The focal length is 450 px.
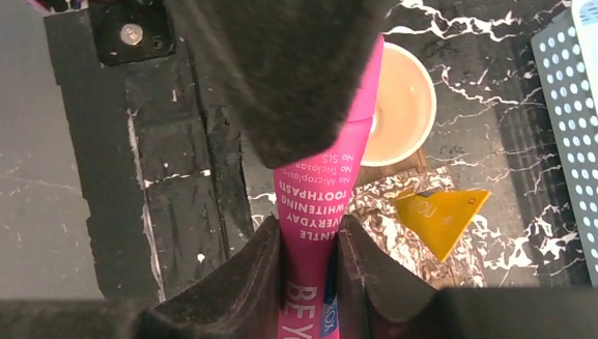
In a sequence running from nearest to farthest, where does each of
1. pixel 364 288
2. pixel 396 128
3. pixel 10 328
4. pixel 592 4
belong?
pixel 10 328
pixel 364 288
pixel 396 128
pixel 592 4

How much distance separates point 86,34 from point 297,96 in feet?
1.370

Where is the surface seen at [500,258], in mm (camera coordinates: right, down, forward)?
(190, 84, 417)

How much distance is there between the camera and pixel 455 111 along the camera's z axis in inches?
16.43

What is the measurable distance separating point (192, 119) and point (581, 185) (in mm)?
357

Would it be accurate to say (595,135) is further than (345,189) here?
Yes

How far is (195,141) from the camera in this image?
41.9 centimetres

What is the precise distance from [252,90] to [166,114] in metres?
0.375

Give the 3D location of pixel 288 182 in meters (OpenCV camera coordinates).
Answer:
(-0.003, 0.004, 0.120)

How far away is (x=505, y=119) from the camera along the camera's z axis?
1.370ft

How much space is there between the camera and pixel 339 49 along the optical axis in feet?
0.197

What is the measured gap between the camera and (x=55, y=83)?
0.415 m

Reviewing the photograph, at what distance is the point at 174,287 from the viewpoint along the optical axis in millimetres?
416

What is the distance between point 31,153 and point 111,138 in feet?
0.240

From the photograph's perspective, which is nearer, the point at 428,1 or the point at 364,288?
the point at 364,288

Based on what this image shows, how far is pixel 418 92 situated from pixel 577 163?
19.5cm

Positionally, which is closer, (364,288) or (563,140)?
(364,288)

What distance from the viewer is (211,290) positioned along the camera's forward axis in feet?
0.272

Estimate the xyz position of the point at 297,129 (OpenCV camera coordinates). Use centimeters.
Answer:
(0.0, -0.6, 6.6)

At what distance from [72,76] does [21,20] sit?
0.228 feet

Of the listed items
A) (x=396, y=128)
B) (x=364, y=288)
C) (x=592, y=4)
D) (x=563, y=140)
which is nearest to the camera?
(x=364, y=288)

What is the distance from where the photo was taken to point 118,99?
416 millimetres

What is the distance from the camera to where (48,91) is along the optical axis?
415mm
